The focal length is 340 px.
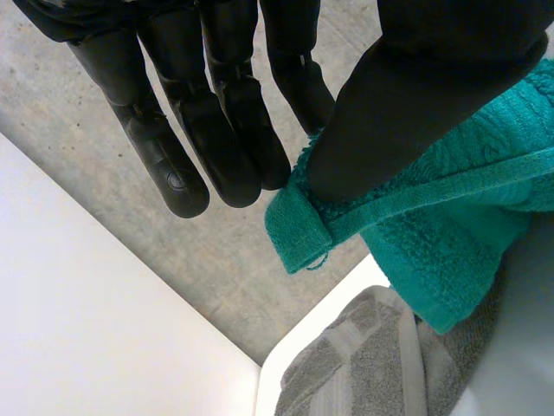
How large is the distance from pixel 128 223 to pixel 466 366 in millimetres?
590

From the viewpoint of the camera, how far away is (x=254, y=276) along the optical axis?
2.162 ft

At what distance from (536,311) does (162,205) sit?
0.575 meters

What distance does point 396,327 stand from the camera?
1.082 ft

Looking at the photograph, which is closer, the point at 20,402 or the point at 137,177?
the point at 20,402

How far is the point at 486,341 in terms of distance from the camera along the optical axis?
10.86 inches

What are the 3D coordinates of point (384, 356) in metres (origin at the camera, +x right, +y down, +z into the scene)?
(0.098, 0.134, 0.311)

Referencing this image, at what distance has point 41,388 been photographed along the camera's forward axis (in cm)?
34.1

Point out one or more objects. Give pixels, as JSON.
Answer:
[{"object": "green towel", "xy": [450, 235]}]

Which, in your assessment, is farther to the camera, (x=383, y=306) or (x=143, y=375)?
(x=143, y=375)

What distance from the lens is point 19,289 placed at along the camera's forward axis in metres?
0.411

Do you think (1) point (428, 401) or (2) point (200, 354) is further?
(2) point (200, 354)

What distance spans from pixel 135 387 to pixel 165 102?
0.462m

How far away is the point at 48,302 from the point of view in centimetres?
42.3

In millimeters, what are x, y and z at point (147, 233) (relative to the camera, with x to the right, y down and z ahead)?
(-251, 44, 653)

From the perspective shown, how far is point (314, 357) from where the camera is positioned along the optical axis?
0.397m

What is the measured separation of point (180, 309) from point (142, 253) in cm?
13.5

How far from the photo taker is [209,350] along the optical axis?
589mm
